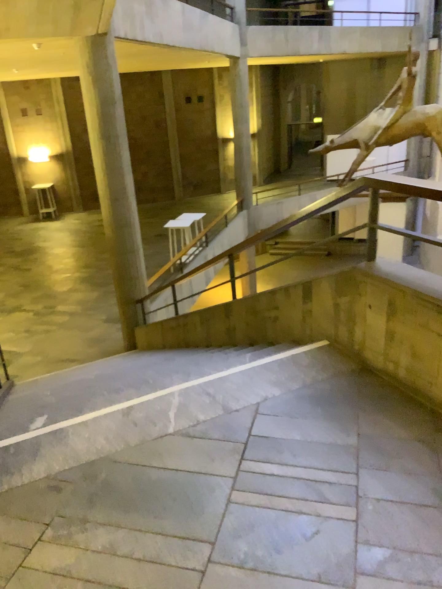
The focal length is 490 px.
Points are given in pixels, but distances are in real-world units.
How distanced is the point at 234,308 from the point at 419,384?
2030 mm

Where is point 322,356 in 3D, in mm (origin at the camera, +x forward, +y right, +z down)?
(2711, 563, 378)

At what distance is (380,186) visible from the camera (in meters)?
2.36

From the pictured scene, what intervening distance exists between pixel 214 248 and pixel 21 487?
2584 millimetres

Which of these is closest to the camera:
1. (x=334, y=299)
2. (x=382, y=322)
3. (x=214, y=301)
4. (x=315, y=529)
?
(x=315, y=529)

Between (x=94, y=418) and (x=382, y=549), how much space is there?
53.2 inches

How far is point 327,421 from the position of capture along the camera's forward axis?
7.18 feet

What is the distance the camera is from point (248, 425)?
2.20 metres

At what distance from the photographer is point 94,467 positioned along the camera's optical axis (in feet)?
6.63

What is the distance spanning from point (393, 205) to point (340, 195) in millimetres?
370

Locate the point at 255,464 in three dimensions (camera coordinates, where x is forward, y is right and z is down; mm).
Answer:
(1959, 141, 703)

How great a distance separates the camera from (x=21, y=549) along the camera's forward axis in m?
1.66

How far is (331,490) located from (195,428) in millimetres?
665

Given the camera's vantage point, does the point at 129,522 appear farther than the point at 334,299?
No

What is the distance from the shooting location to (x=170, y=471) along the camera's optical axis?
6.43ft

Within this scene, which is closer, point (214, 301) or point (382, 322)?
point (382, 322)

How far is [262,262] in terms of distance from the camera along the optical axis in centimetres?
368

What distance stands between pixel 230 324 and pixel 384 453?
7.50ft

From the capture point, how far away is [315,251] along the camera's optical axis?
10.1 ft

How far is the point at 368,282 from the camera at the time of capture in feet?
8.03

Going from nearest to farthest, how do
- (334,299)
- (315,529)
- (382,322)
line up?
(315,529), (382,322), (334,299)

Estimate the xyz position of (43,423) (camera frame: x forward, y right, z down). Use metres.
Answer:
(2.36, -0.84, 0.65)
